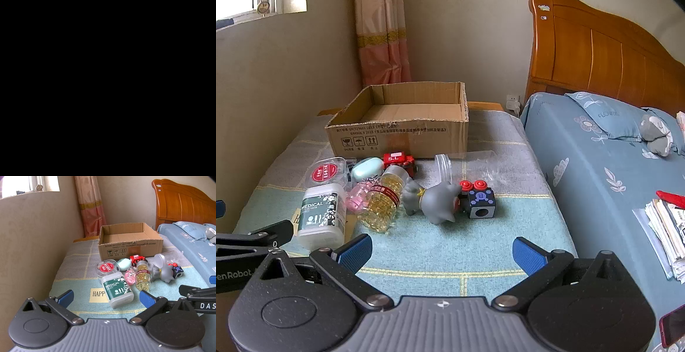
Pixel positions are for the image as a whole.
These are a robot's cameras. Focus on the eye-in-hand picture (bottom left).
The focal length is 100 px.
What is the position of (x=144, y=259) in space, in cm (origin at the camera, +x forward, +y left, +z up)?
(33.6, -13.3, 2.7)

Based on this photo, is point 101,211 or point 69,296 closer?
point 69,296

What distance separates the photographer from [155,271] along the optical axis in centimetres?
27.2

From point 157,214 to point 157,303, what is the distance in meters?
1.295

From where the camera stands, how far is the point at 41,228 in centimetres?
36.0

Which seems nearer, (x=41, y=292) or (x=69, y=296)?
(x=69, y=296)

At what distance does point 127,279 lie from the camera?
0.293m

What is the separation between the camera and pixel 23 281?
253 mm

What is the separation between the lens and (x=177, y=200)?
0.849 meters

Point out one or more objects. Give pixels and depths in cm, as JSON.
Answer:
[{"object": "cardboard box", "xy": [129, 246], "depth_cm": 35.4}]

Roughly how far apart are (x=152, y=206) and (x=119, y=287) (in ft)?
4.415

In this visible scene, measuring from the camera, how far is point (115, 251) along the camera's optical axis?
1.200 feet

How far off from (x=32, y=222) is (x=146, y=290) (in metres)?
0.485

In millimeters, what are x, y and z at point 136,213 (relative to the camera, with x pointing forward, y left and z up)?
(1178, -399, 717)

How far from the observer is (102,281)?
0.894 ft

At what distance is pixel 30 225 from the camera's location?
28.4 cm

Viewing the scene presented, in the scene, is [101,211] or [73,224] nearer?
[73,224]

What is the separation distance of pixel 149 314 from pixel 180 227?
51.22 inches
